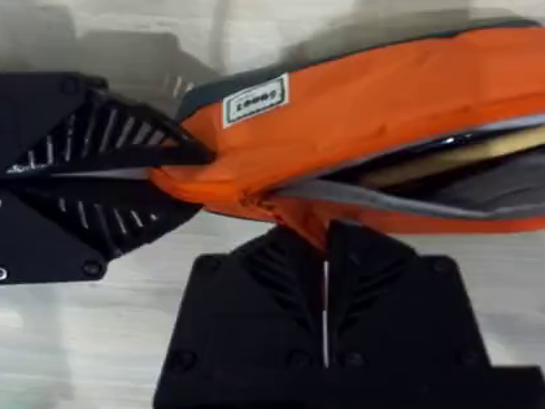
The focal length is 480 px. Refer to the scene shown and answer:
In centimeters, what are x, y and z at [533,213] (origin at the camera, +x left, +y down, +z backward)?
(-11.9, 0.4, -20.5)

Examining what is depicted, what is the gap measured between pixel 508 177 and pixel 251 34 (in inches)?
6.24

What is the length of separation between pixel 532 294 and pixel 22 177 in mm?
304

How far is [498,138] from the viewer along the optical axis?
0.761 feet

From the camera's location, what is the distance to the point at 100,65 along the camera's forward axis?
0.941 feet

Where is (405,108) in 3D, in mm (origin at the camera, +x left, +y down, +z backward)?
(-54, -39, -188)

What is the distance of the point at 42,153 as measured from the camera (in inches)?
7.96

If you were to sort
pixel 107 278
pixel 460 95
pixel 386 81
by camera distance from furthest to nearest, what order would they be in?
pixel 107 278, pixel 386 81, pixel 460 95

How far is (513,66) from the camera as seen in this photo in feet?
0.599

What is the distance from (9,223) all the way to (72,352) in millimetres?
218

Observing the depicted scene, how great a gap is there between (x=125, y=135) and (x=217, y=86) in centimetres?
7.4

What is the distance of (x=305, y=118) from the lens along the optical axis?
212 millimetres

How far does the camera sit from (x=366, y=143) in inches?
7.58

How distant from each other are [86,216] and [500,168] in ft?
0.659

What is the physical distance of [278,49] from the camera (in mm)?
266

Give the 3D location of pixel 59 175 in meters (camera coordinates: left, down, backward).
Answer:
(0.092, -0.012, -0.216)

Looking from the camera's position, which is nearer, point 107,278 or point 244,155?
point 244,155

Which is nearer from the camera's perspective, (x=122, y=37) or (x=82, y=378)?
(x=122, y=37)

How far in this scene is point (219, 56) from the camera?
0.896 ft

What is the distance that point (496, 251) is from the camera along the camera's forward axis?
297mm

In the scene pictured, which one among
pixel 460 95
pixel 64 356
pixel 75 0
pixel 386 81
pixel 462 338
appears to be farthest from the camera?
pixel 64 356

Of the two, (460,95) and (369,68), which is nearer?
(460,95)
